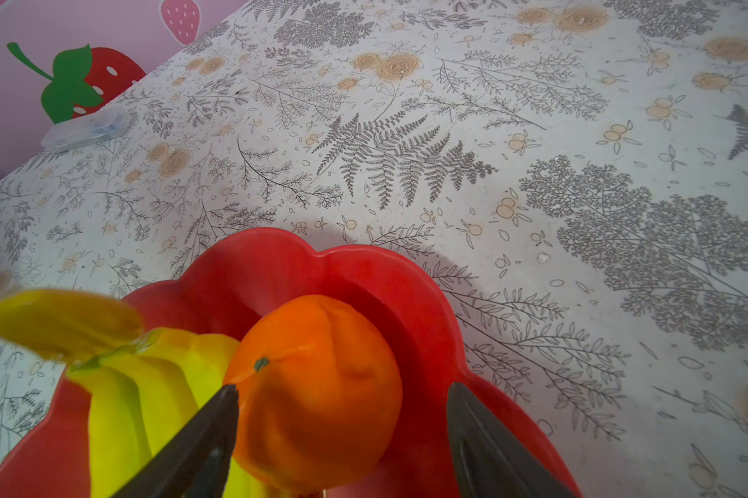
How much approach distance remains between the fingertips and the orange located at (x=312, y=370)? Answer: Approx. 1.4 cm.
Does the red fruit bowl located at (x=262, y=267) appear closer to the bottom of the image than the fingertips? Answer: No.
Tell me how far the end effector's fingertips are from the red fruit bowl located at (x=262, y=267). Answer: Estimated at 9.7 cm.
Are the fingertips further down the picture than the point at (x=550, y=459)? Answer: No.
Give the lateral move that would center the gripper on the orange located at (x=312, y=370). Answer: About 1.0 cm to the left, I think.
